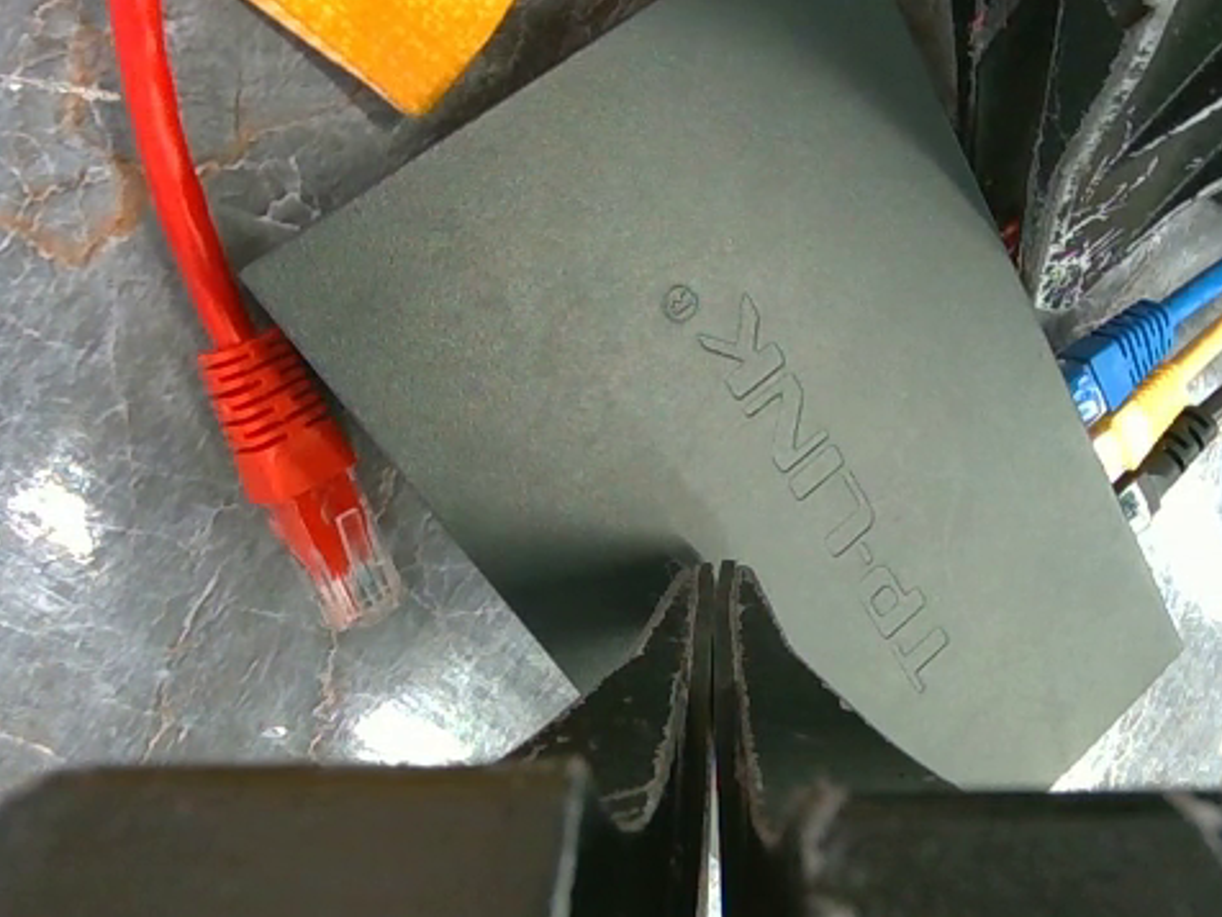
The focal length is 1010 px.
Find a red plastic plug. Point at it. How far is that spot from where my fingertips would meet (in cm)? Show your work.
Where the fingertips would meet: at (713, 591), depth ≈ 14.9 cm
Red plastic plug: at (291, 450), depth ≈ 13.9 cm
Forward = object depth - fingertip depth = 13.9 - 14.9 = -1.0 cm
Right of the fingertips ≈ -5.8 cm
Down from the fingertips ≈ -2.1 cm
Total distance = √(forward² + right² + down²) = √((-1.0)² + (-5.8)² + (-2.1)²) = 6.2 cm
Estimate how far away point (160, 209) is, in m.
0.130
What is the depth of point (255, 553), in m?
0.149
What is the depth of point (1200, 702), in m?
0.252
